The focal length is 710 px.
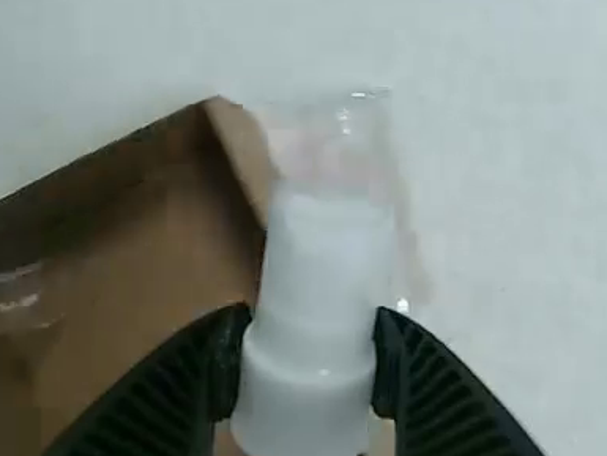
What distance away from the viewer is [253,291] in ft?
0.964

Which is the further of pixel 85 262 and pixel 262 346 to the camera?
pixel 85 262

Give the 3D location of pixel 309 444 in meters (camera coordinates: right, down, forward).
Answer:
(0.001, 0.039, 0.127)

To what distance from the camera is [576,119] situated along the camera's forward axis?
10.75 inches

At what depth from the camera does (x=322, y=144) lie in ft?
0.935

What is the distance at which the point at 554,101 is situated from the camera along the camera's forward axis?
0.275m

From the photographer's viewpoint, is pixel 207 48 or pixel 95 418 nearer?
pixel 95 418

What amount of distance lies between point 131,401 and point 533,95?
0.724ft

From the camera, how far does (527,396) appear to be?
274mm

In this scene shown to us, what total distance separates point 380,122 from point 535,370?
0.115 metres

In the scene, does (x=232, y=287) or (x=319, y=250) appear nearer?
(x=319, y=250)

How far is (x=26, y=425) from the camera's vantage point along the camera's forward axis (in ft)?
0.994

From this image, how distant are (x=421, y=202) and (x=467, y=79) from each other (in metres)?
0.052

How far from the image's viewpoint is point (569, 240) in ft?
0.895

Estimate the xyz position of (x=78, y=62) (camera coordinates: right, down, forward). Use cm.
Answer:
(-9.5, -7.0, 30.9)

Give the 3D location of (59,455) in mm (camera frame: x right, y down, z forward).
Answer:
(-32, 29, 93)

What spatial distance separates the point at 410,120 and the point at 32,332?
0.185 meters

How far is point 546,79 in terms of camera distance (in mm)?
276

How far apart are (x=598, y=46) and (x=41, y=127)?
230 millimetres

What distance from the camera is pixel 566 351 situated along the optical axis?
0.893 ft

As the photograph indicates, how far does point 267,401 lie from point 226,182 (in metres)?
0.180
